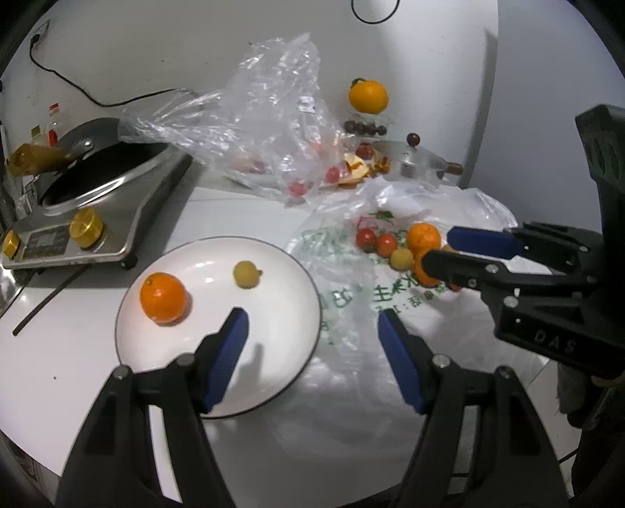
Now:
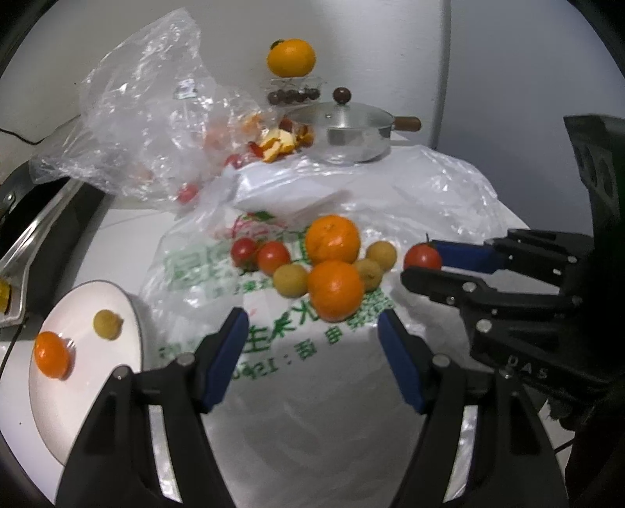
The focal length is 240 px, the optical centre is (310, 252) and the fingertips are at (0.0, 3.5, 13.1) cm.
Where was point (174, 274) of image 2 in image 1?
[312, 245]
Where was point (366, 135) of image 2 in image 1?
[427, 174]
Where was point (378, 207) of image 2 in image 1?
[448, 223]
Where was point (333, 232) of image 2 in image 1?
[429, 233]
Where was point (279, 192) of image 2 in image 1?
[399, 202]
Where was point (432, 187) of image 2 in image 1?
[480, 215]
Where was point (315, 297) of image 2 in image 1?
[416, 272]
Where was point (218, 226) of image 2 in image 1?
[348, 216]
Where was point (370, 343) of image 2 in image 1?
[450, 302]
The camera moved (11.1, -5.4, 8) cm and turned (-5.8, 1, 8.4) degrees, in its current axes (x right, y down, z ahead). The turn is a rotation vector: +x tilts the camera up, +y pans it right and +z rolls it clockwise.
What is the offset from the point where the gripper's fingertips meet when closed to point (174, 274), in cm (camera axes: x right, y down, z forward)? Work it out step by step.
In image 1: (312, 245)
Lens distortion: too large to triangulate
Depth by eye: about 18.2 cm
Right of the camera: about -11.7 cm
Down from the camera: about 1.9 cm
Offset = (right, down, depth) - fingertips = (-11.7, 1.9, 18.2) - (0.0, 3.5, 13.1) = (-11.7, -1.6, 5.1) cm
Between the fingers? no
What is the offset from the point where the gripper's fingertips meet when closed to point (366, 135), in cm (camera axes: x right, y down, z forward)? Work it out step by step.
In image 1: (427, 174)
Lens distortion: too large to triangulate
Depth by eye: about 29.4 cm
Right of the camera: about 7.7 cm
Down from the camera: about -16.0 cm
Offset = (right, down, depth) - fingertips = (7.7, -16.0, 29.4) - (0.0, 3.5, 13.1) = (7.7, -19.5, 16.3) cm
Between the fingers? no
